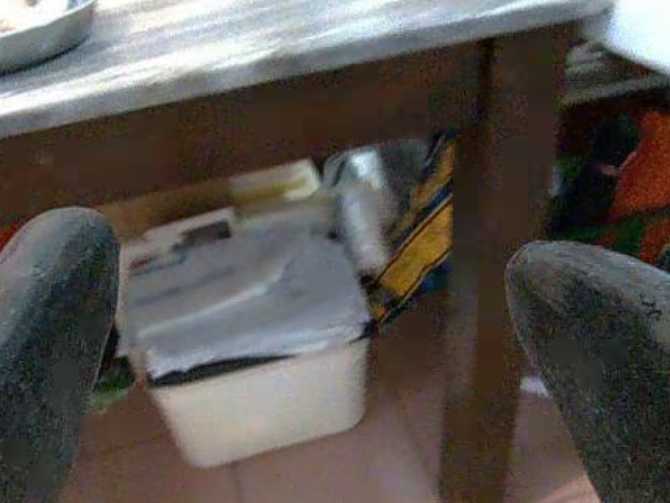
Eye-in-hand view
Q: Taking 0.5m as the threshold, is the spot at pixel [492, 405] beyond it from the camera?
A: yep
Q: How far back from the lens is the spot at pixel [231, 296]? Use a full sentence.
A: Measured from the camera, the spot at pixel [231, 296] is 0.891m away.
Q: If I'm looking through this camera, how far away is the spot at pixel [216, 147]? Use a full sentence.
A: The image puts the spot at pixel [216, 147] at a depth of 0.418m.
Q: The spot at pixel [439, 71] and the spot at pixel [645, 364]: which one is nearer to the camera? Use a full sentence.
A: Comparing the spot at pixel [439, 71] with the spot at pixel [645, 364], the nearer to the camera is the spot at pixel [645, 364].
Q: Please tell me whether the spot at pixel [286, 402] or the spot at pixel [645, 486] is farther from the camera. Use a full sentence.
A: Of the spot at pixel [286, 402] and the spot at pixel [645, 486], the one farther from the camera is the spot at pixel [286, 402].
